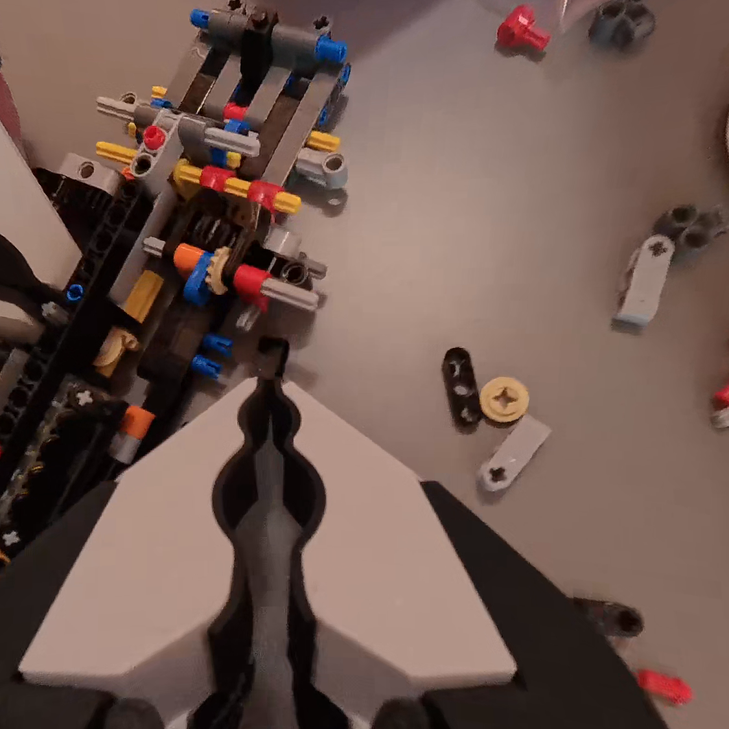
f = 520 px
Input: Is the separation between the spot at pixel (107, 479) and the camera under 60 millimeters? (yes/no)
Output: No.
Input: Is the separation between the spot at pixel (351, 573) and the camera under 50 millimeters? (yes/no)
Output: No.
Input: Is the separation between the spot at pixel (2, 181) and the camera under 90 millimeters? (yes/no)
Output: No.
Input: Is the separation between the spot at pixel (210, 489) and the camera under 60 millimeters? (yes/no)
Output: No.
Input: Is the separation between the spot at pixel (544, 702) and the camera under 100 millimeters? (yes/no)
Output: Yes.
Input: Is the separation between the spot at pixel (126, 641) and the camera under 40 millimeters? (yes/no)
Output: No.
